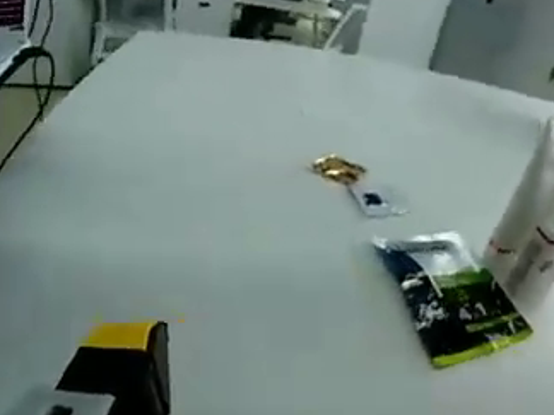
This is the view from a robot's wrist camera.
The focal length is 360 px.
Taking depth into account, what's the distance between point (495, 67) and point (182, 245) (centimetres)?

335.0 centimeters

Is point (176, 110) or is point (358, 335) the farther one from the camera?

point (176, 110)

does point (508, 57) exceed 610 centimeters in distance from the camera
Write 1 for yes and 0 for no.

0

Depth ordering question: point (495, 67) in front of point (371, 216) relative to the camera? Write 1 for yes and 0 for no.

0

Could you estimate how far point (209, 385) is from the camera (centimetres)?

23.0 centimeters

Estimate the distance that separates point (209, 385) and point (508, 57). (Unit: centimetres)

336.4 centimeters

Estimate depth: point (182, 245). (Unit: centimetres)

33.7 centimeters

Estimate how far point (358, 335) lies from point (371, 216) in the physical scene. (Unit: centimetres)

17.0 centimeters

